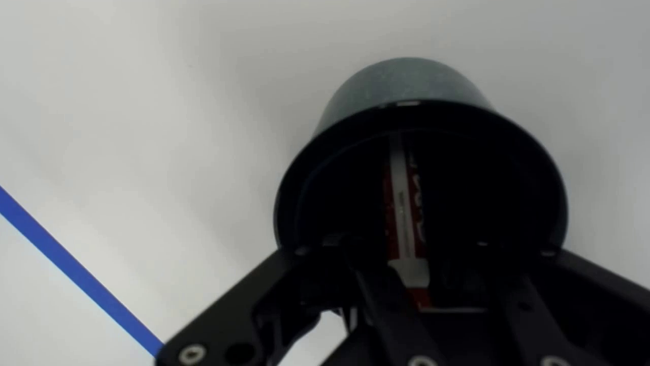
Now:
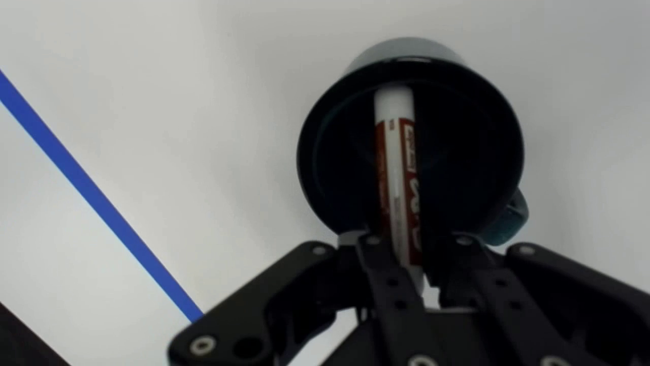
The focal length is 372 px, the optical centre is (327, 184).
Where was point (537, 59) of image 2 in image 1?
[558, 79]
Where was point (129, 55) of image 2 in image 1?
[74, 93]
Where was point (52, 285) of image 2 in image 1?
[17, 343]
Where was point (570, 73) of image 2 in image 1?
[598, 94]
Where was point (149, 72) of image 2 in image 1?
[99, 112]
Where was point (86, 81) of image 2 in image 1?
[27, 124]
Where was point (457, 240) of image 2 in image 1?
on the gripper
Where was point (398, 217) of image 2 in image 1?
moved
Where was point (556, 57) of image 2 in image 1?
[581, 76]
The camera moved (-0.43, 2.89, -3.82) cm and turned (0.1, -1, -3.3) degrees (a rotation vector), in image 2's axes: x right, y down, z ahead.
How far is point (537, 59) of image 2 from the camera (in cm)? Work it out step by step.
Same point in image 1: (558, 79)
Lens distortion: small
Without the rotation = (558, 79) rotated by (-0.1, 1, 3.3) degrees = (573, 92)
Shift in x = 573 - 537 = 36 px
Pixels from centre = 573 - 327 = 246 px
Depth = (focal length * move right - pixels from centre * move ahead) / shift = (372 * (-0.43) - 246 * (-3.82)) / 36 = (-159.96 - (-939.72)) / 36 = 779.76 / 36 = 21.7 cm
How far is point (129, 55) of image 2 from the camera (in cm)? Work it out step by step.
Same point in image 1: (74, 93)
Lens distortion: small
Without the rotation = (74, 93) rotated by (-0.1, 1, 3.3) degrees = (89, 81)
Shift in x = 89 - 129 = -40 px
Pixels from centre = 89 - 327 = -238 px
Depth = (focal length * move right - pixels from centre * move ahead) / shift = (372 * (-0.43) - (-238) * (-3.82)) / (-40) = (-159.96 - 909.16) / (-40) = -1069.12 / (-40) = 26.7 cm
